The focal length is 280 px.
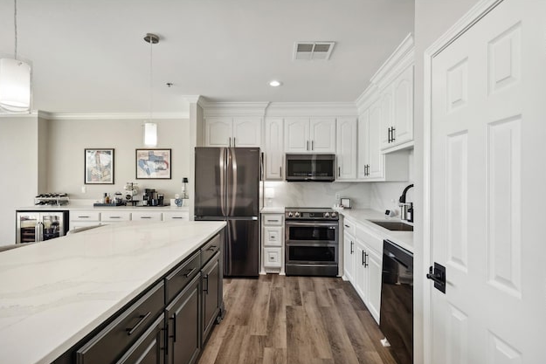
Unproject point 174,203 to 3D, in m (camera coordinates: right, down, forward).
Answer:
(-1.74, 0.39, 4.86)

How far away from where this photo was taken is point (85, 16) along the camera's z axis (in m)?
2.10

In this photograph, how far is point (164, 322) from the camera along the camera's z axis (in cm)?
139

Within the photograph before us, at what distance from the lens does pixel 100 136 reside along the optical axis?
5196mm

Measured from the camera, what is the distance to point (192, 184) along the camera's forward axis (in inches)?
156

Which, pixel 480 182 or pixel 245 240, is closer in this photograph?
pixel 480 182

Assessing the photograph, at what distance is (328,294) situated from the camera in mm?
3356

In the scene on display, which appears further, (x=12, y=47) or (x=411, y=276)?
(x=12, y=47)

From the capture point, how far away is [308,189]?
4712mm

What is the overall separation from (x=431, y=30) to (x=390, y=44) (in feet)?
3.74

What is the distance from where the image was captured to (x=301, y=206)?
15.5 feet

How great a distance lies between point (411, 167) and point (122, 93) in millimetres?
3983

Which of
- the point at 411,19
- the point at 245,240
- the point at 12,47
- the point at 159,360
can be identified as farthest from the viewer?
the point at 245,240

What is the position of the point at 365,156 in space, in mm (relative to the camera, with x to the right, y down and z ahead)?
(1298, -354, 3888)

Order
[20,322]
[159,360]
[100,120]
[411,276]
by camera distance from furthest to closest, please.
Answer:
[100,120] → [411,276] → [159,360] → [20,322]

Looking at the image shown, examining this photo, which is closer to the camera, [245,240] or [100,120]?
[245,240]

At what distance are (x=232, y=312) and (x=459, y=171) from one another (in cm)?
251

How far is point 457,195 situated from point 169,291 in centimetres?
147

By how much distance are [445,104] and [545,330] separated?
37.5 inches

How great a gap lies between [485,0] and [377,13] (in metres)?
1.14

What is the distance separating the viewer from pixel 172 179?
513cm

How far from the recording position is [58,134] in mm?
5183

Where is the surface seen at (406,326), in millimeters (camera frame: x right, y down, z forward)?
(876, 946, 1815)
